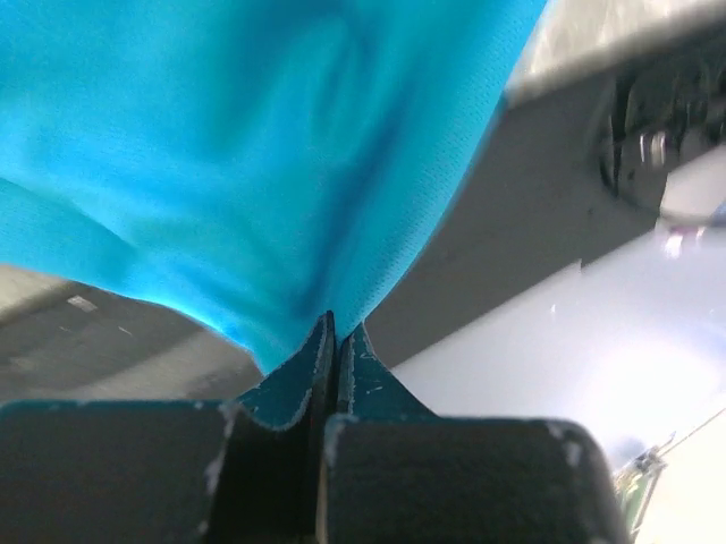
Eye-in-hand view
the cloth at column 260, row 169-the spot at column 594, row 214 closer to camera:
the cloth at column 260, row 169
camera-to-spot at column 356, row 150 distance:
16.4 centimeters
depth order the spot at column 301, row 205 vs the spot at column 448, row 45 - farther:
the spot at column 301, row 205
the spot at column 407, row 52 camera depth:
14.9 centimeters
